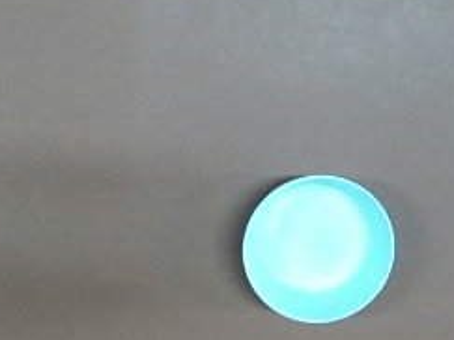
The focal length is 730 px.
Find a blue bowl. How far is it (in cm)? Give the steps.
Position in the image: (318, 241)
Edges: (243, 249), (393, 249)
Span in the image = 393 - 243 = 150 px
Physical span ≈ 11.9 cm
Depth = focal length * physical span / span in the image = 730 * 11.9 / 150 = 57.9 cm
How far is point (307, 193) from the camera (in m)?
0.589
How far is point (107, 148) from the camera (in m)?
0.590
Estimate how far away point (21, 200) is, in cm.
60.0
